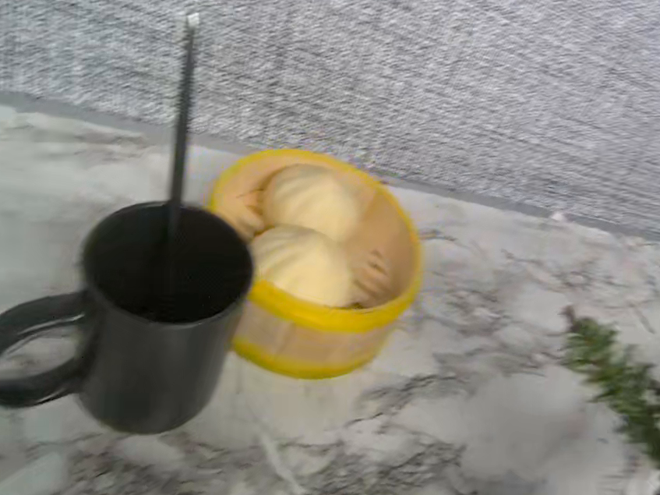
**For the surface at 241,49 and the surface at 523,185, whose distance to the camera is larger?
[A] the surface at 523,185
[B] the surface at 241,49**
[A]

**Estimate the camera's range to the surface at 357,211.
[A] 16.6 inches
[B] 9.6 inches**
[A]

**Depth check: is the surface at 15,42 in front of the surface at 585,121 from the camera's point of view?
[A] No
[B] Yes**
[B]

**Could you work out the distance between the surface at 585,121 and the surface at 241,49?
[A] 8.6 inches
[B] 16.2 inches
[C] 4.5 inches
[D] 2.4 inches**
[B]

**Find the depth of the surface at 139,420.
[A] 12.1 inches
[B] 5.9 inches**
[A]

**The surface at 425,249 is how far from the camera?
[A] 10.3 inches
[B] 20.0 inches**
[B]

